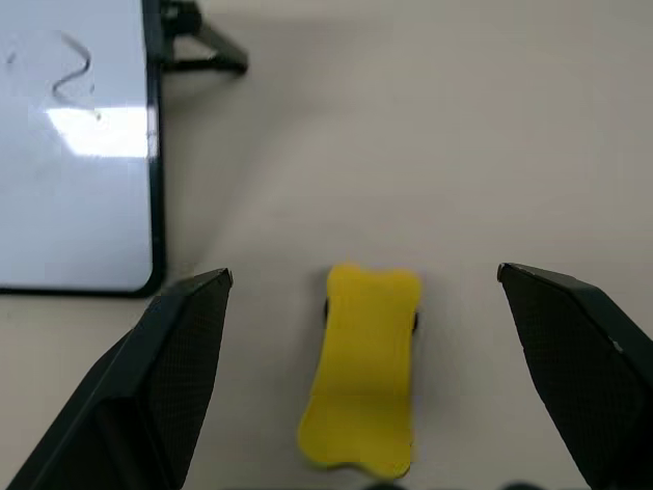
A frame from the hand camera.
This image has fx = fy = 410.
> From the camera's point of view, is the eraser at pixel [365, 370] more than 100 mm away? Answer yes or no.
Yes.
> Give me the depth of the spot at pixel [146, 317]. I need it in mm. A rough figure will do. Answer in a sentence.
Relative to the camera, the spot at pixel [146, 317] sits at a depth of 70 mm.
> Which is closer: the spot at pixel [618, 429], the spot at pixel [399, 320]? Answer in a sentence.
Of the spot at pixel [618, 429] and the spot at pixel [399, 320], the camera is closer to the spot at pixel [618, 429].
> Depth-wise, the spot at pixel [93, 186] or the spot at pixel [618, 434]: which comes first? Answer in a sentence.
Between the spot at pixel [618, 434] and the spot at pixel [93, 186], the nearer to the camera turns out to be the spot at pixel [618, 434].
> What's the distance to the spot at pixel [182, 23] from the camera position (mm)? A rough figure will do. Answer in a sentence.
Relative to the camera, the spot at pixel [182, 23] sits at a depth of 164 mm.
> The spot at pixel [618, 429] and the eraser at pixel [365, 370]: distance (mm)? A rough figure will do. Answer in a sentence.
The distance from the spot at pixel [618, 429] to the eraser at pixel [365, 370] is 96 mm.
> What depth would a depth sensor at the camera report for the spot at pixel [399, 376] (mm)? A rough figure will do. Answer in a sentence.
The camera is separated from the spot at pixel [399, 376] by 152 mm.
